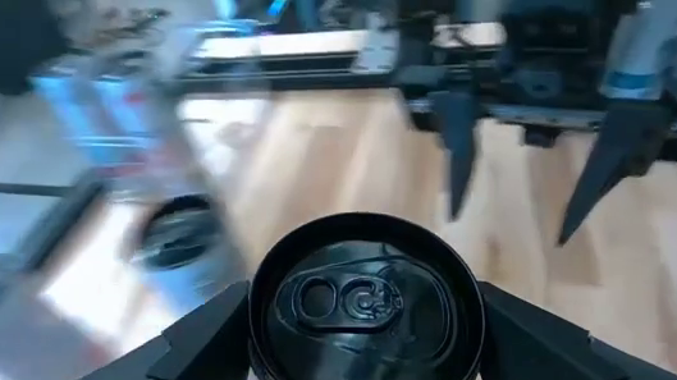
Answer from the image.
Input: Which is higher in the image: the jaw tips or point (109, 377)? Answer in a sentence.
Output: The jaw tips are higher in the image.
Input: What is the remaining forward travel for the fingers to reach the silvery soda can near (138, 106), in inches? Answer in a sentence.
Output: The axial distance from the jaws to the silvery soda can near (138, 106) is 12.2 inches.
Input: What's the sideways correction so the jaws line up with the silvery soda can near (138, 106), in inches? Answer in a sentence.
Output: Laterally, the silvery soda can near (138, 106) lies away from the gripper tips by 7.6 inches left.
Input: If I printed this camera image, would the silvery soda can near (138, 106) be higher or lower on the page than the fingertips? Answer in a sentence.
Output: In the camera image, the silvery soda can near (138, 106) appears higher than the fingertips.
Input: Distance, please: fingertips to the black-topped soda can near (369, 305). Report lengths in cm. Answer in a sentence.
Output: The black-topped soda can near (369, 305) is located 1.7 centimetres from the end effector's fingertips.
